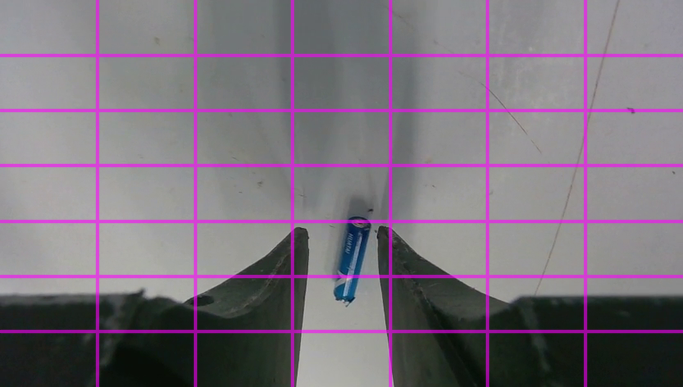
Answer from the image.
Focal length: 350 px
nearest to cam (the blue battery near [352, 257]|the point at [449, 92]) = point at [449, 92]
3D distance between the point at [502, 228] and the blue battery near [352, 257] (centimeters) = 6
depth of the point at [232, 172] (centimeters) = 15
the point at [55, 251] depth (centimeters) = 20
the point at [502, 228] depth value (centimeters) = 14
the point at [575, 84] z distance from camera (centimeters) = 12
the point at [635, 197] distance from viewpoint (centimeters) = 13
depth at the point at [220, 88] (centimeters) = 14
